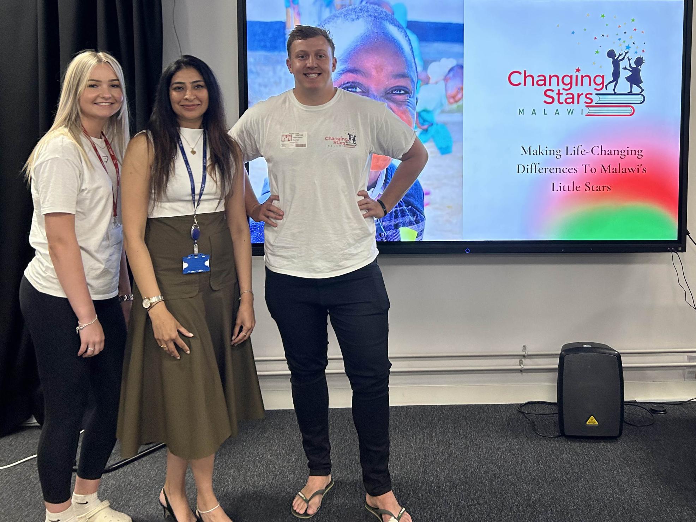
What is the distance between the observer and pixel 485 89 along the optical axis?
8.61 ft

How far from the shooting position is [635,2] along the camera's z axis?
259 cm

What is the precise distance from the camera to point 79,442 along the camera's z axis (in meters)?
2.54

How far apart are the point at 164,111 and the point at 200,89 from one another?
0.41 feet

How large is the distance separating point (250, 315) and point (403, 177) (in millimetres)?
767

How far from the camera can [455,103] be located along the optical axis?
103 inches

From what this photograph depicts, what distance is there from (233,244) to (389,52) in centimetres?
135

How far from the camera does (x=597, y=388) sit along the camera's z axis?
246 centimetres

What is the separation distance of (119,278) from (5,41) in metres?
1.41

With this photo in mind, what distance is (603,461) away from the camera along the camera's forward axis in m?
2.27

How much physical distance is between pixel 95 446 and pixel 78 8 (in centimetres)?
183

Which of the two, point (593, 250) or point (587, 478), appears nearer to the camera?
point (587, 478)

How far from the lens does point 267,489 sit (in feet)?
6.89

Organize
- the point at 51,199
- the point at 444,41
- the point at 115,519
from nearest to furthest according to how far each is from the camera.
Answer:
1. the point at 51,199
2. the point at 115,519
3. the point at 444,41

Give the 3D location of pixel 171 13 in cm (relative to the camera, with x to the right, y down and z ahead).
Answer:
(-85, -119, 265)

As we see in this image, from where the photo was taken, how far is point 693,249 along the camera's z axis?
2.83 m

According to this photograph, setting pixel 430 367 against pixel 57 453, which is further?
pixel 430 367

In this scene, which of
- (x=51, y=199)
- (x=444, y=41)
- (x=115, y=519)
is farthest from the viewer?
(x=444, y=41)

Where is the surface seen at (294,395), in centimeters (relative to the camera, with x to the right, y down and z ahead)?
(-19, 49, 198)

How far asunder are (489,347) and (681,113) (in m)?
1.46

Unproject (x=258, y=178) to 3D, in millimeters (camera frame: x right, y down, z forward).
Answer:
(-436, -401, 2673)

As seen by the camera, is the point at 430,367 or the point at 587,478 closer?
the point at 587,478

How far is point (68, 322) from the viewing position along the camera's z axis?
1.62 meters
